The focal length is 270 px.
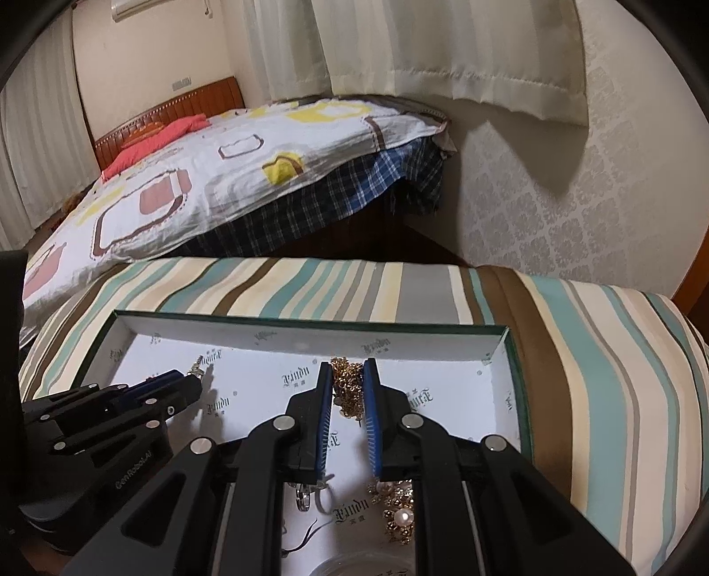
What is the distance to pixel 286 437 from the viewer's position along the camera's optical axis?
0.071 m

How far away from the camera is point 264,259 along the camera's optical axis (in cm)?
30.1

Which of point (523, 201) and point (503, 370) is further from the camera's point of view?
point (523, 201)

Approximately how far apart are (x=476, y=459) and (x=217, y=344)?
0.607ft

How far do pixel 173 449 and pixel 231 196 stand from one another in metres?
0.457

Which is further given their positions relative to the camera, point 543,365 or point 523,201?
point 523,201

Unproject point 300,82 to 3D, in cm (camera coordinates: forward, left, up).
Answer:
(78.3, 17.6, 86.0)

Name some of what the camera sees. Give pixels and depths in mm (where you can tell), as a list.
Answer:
- gold pearl brooch [399, 514]: 95 mm
- wallpapered wall [576, 200]
- striped cushion [598, 355]

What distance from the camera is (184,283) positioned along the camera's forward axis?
0.280 m

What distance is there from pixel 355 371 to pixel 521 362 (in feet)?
0.374

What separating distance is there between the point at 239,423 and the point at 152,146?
6.596 feet

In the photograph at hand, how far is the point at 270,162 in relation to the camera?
485mm

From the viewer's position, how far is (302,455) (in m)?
0.067

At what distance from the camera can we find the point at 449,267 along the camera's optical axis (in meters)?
0.251

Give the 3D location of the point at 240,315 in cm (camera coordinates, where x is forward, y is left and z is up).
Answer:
(20.6, 8.4, -0.9)

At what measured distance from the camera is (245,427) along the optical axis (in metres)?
0.146

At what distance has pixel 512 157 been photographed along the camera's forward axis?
0.483 m

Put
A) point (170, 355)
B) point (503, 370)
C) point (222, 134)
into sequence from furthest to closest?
point (222, 134), point (170, 355), point (503, 370)
